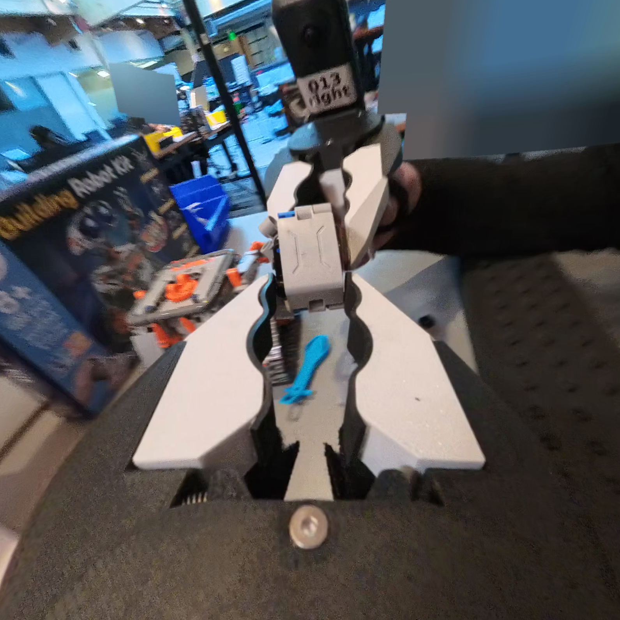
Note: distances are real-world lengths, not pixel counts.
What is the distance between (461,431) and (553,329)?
254mm

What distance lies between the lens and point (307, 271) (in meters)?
0.13

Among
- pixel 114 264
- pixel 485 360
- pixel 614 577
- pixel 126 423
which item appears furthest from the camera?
pixel 114 264

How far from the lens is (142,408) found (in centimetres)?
7.3

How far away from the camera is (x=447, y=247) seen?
358mm

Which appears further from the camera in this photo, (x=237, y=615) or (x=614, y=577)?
(x=614, y=577)

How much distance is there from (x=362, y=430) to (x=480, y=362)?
0.23 m

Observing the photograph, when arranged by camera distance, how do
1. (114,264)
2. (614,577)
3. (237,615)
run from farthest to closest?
1. (114,264)
2. (614,577)
3. (237,615)

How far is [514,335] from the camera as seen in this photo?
26.4 centimetres

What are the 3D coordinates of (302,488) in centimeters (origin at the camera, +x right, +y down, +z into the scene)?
(-0.5, 13.5, 23.9)

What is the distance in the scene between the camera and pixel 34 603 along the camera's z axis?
45 millimetres

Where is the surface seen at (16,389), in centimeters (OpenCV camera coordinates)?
(-42.5, 11.4, 46.0)

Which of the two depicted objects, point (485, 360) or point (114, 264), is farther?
point (114, 264)

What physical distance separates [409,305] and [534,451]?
30.2cm

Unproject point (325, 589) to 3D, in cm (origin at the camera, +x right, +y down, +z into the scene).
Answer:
(0.2, 3.8, 4.3)

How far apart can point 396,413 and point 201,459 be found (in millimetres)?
43

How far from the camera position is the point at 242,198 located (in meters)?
3.41

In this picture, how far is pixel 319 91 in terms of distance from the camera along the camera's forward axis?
0.23 meters

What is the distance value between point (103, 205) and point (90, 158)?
0.06 meters

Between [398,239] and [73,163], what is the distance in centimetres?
37.5

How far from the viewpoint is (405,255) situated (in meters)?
0.43

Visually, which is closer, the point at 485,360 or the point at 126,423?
the point at 126,423

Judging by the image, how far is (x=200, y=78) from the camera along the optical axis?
2995mm
